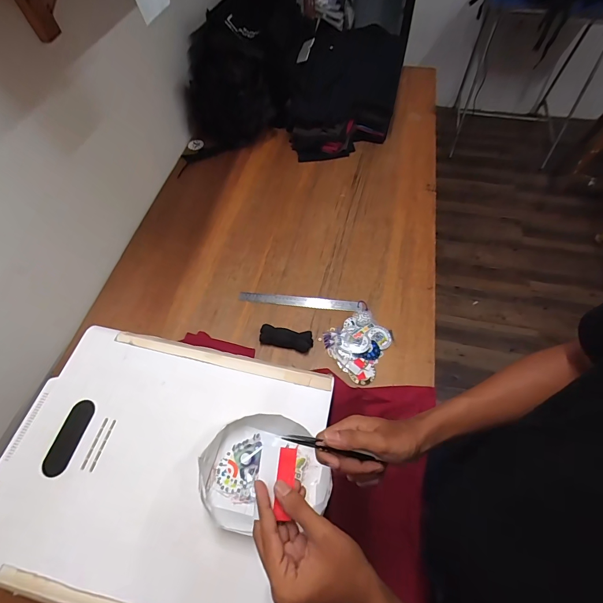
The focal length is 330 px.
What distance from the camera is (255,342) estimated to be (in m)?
0.828

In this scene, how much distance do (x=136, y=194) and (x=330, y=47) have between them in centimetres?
99.4

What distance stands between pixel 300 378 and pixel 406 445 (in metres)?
0.264

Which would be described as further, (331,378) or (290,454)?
(331,378)

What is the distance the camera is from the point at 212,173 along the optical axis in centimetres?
108.1

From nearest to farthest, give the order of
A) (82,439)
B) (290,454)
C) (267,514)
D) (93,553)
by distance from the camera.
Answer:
(267,514) < (290,454) < (93,553) < (82,439)

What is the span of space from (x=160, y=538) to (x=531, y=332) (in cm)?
184.4

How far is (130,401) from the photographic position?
59.9 cm

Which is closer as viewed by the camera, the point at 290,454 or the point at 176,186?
the point at 290,454

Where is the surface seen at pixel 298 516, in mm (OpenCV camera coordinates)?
(-3, 213, 331)

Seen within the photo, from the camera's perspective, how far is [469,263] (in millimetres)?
1957

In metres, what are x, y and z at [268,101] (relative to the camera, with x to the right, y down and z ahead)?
(-0.112, -0.675, 1.126)

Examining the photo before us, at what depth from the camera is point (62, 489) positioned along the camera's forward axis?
53.3 centimetres

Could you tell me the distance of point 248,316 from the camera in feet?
2.849

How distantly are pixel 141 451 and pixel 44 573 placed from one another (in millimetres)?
190

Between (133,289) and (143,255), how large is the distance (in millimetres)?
105

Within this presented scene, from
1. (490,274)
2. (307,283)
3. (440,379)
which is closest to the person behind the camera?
(307,283)

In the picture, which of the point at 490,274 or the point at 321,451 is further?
the point at 490,274

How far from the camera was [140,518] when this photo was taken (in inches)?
20.13

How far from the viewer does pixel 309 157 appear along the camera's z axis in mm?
1175

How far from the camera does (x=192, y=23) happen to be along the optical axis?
107.4 centimetres

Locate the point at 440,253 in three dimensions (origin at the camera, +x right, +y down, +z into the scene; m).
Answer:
(0.830, -0.285, 1.996)

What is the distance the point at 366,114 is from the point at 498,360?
126.1 centimetres
